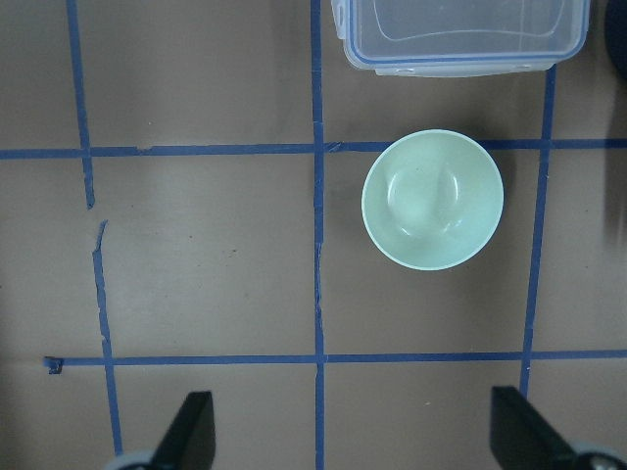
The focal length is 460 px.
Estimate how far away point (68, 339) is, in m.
0.517
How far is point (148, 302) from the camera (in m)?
0.508
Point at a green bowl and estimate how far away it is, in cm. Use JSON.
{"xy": [432, 196], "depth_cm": 47.8}
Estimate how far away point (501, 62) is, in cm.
38.3
